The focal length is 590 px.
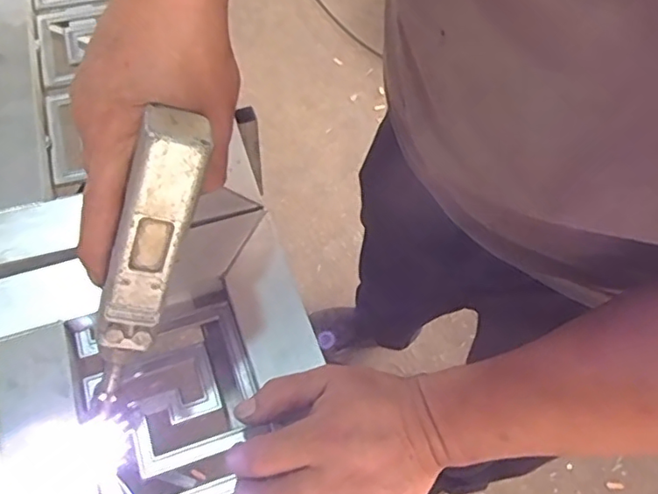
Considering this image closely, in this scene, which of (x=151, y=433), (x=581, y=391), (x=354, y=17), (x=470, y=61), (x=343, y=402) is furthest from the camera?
(x=354, y=17)

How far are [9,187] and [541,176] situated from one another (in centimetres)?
42.4

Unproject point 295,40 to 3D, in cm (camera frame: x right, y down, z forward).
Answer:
(-11.5, -70.0, 199.5)

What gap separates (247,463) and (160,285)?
12.2cm

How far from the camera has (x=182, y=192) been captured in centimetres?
28.2

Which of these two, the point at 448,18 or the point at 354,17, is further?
the point at 354,17

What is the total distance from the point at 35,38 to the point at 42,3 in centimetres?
6.1

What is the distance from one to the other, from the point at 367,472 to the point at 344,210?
4.168ft

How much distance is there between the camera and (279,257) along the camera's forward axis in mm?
466

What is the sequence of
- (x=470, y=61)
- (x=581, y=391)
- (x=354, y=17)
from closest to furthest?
1. (x=470, y=61)
2. (x=581, y=391)
3. (x=354, y=17)

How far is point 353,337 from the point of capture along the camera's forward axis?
1.279 m

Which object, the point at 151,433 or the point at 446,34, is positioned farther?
the point at 151,433

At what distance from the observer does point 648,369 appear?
28.9 centimetres

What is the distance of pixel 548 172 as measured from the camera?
277 millimetres

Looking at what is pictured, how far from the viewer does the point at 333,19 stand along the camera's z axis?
2.085 metres

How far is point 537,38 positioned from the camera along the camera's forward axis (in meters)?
0.247

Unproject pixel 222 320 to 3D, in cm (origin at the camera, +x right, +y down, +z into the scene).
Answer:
(-8.3, 5.7, 45.5)

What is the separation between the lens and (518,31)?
25.3cm

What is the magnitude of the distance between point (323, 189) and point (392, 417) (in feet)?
4.228

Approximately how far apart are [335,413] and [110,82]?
224 mm

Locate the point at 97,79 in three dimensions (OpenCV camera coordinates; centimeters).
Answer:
(-11.8, -8.5, 29.7)

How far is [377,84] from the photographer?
1.883 m
